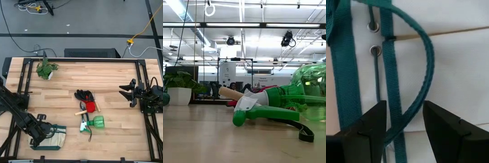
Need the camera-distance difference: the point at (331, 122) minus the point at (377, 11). From the camera, the point at (331, 122) is more distant than the point at (377, 11) by 29 millimeters.
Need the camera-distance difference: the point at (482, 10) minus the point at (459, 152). From the camera, the point at (482, 10) is more distant than the point at (459, 152) by 61 millimeters.
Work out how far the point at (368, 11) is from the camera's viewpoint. Measured from the camera, the point at (368, 11) is 116 millimeters away.
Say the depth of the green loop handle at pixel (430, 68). From where the picture was taken, the green loop handle at pixel (430, 68) is about 123 millimeters away.
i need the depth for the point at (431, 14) Seen from the camera, the point at (431, 14) lies at a depth of 118 millimeters.
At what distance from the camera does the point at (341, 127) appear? Looking through the camera, the point at (341, 127) is about 122 millimeters away.
